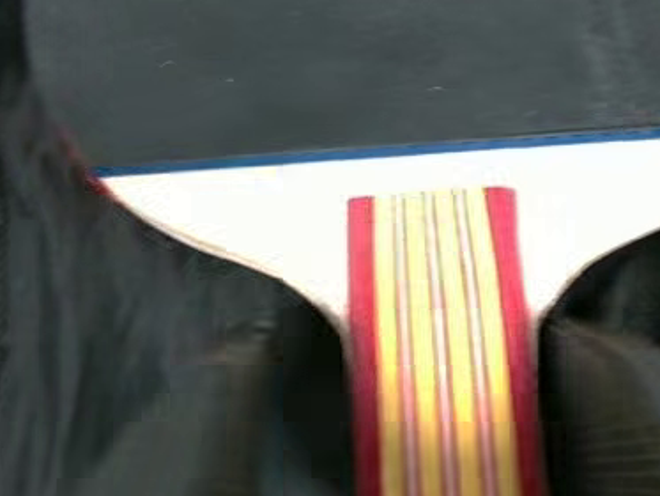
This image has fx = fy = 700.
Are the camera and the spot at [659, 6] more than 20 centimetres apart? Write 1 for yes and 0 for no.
0
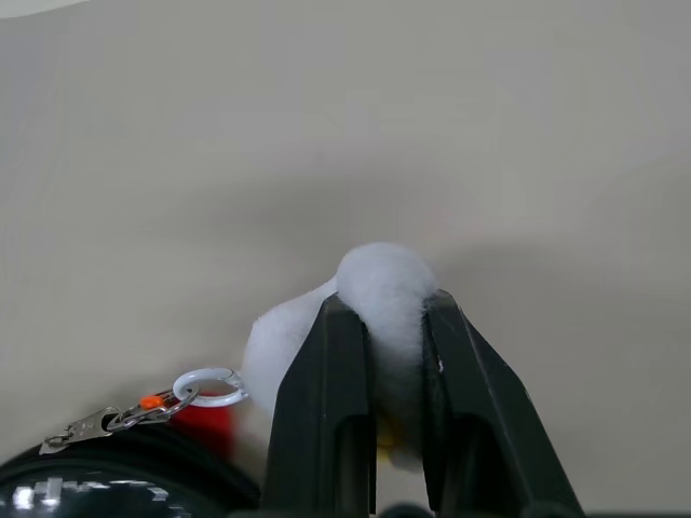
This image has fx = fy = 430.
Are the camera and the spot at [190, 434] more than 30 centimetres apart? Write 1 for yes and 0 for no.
0
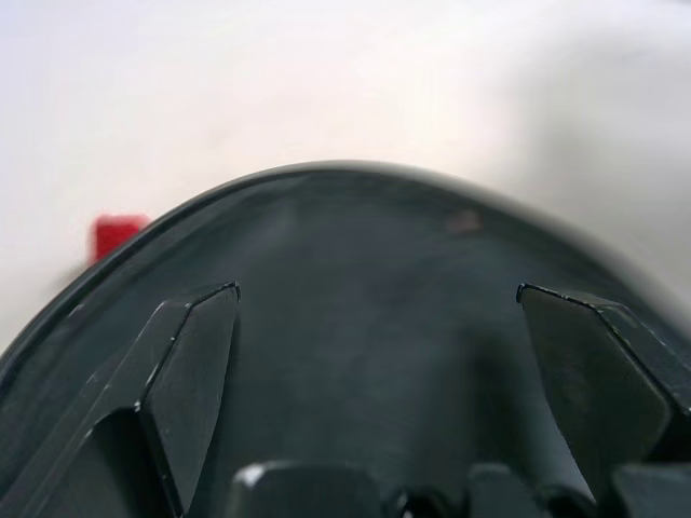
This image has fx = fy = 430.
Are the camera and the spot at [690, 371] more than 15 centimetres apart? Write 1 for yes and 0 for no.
0
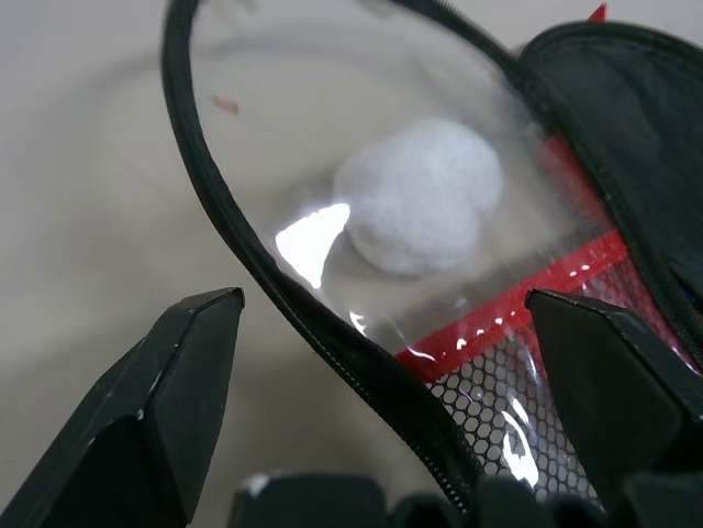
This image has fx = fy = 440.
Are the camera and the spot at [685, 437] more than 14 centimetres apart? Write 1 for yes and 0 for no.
0
